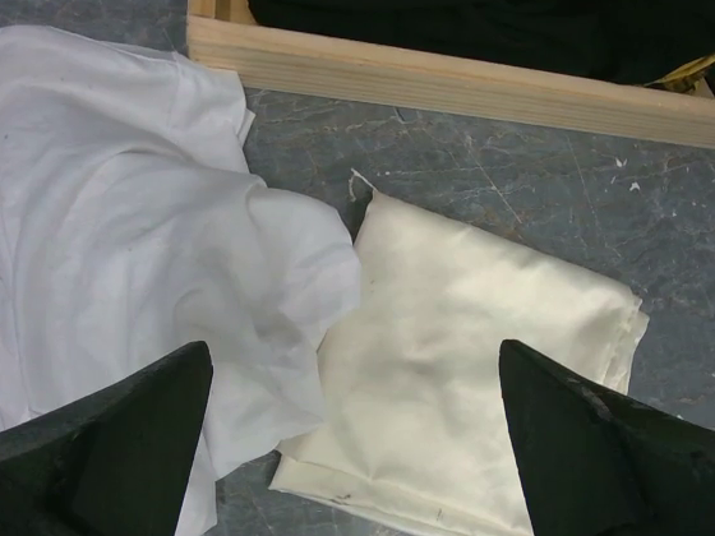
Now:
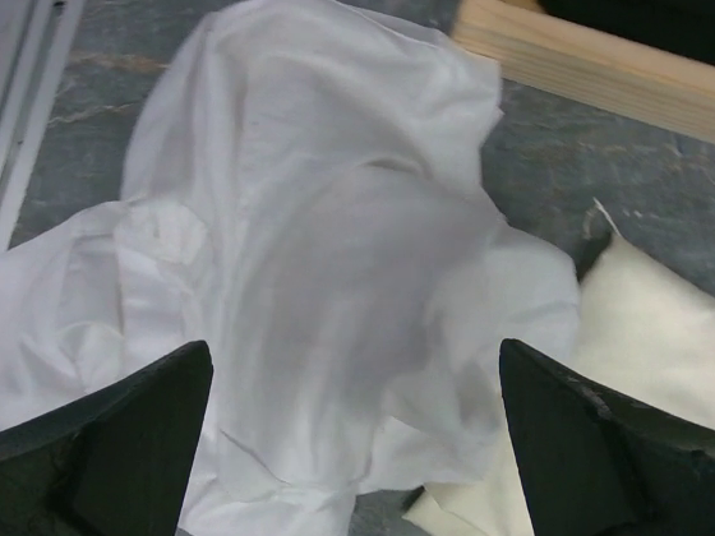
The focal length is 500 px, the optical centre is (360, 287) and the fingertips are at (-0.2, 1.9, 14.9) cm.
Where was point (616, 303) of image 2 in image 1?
[390, 244]
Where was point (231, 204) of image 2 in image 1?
[0, 211]
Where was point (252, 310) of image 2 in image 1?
[39, 292]
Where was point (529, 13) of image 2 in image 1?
[246, 26]
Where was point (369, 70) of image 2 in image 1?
[119, 91]
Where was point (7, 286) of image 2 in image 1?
out of view
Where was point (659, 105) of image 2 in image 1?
[371, 84]
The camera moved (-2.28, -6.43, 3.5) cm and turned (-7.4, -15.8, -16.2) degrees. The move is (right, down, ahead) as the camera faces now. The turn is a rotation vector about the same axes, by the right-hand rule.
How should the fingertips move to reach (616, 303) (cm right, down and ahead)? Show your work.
In image 1: (390, 244)
Lens distortion: small
With the camera's turn undone = (390, 244) rotated by (7.4, 15.8, 16.2) degrees = (556, 205)
Disparity in y = 205 − 303 = -98 px
Pixels from centre = 205 − 287 = -82 px
Depth = (focal length × move down − pixels from centre × move ahead) ÷ disparity = (500 × (-6.43) − (-82) × 3.5) ÷ (-98) = (-3215 − (-287)) ÷ (-98) = -2928 ÷ (-98) = 29.9 cm
Right of the camera = (x − centre x) × depth ÷ focal length = (616 − 360) × 29.9 ÷ 500 = 15.3 cm
Down from the camera = (y − centre y) × depth ÷ focal length = (303 − 287) × 29.9 ÷ 500 = 1.0 cm
From the fingertips = (right, down, depth) − fingertips = (15.3, 1.0, 29.9) − (-0.2, 1.9, 14.9) = (15.5, -0.9, 15.0) cm
Would the fingertips close on that exact spot? no
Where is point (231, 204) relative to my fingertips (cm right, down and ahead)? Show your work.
In image 1: (0, 211)
Lens distortion: small
With the camera's turn undone = (0, 211) rotated by (7.4, 15.8, 16.2) degrees = (207, 88)
Disparity in y = 88 − 204 = -116 px
Pixels from centre = 88 − 287 = -199 px
Depth = (focal length × move down − pixels from centre × move ahead) ÷ disparity = (500 × (-6.43) − (-199) × 3.5) ÷ (-116) = (-3215 − (-696.5)) ÷ (-116) = -2518.5 ÷ (-116) = 21.7 cm
Right of the camera = (x − centre x) × depth ÷ focal length = (231 − 360) × 21.7 ÷ 500 = -5.6 cm
Down from the camera = (y − centre y) × depth ÷ focal length = (204 − 287) × 21.7 ÷ 500 = -3.6 cm
From the fingertips = (right, down, depth) − fingertips = (-5.6, -3.6, 21.7) − (-0.2, 1.9, 14.9) = (-5.4, -5.5, 6.8) cm
Would the fingertips close on that exact spot? no
